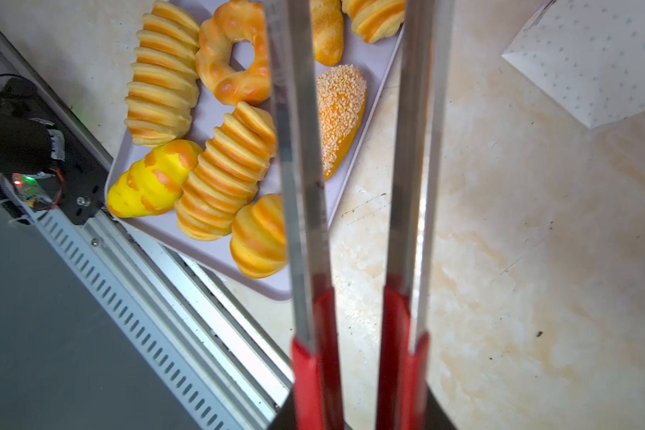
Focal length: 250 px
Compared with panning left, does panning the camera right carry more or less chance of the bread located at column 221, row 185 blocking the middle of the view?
less
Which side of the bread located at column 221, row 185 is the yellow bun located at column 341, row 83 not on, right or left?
left
